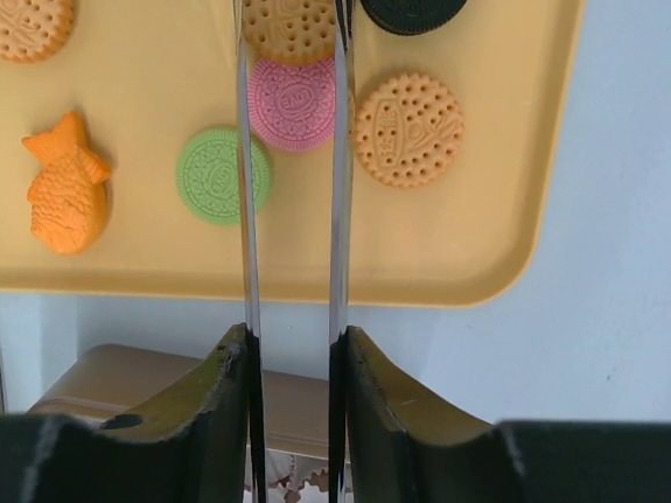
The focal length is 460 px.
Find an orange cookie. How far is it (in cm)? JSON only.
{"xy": [410, 119], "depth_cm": 19.4}
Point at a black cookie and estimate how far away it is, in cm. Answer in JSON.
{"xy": [397, 16], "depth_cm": 18.1}
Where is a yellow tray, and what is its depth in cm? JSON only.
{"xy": [146, 67], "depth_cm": 19.8}
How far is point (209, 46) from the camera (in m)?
0.195
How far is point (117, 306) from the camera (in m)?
0.239
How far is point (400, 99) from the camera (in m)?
0.191
